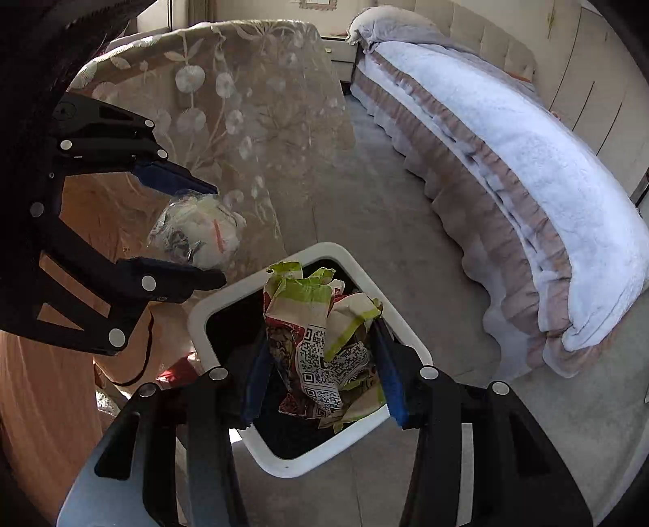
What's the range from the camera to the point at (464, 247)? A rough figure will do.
26 inches

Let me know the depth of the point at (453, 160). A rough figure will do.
25 inches

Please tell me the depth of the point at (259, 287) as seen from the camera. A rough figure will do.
11 inches

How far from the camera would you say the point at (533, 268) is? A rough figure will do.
15 inches

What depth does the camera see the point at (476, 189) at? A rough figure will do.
22 inches

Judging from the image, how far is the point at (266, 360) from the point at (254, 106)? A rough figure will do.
11 inches

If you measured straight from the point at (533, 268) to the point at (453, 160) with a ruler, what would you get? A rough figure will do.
16 inches

